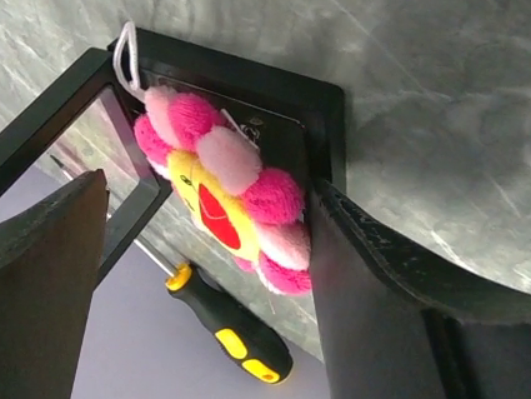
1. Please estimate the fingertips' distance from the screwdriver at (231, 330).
19.0 cm
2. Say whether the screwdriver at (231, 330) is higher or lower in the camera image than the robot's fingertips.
lower
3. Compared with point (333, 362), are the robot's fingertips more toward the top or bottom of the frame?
top
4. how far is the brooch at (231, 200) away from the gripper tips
1.6 cm
